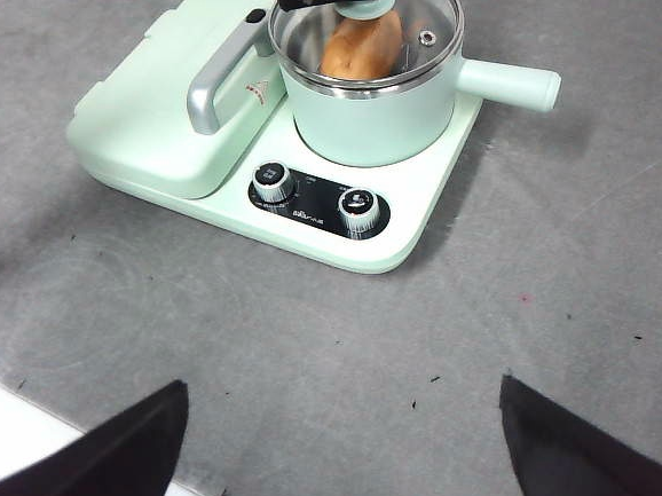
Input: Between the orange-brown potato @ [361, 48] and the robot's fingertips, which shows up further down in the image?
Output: the robot's fingertips
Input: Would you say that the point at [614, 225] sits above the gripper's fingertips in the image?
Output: yes
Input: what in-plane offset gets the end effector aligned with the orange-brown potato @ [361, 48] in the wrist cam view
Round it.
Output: right by 1 cm, then up by 9 cm
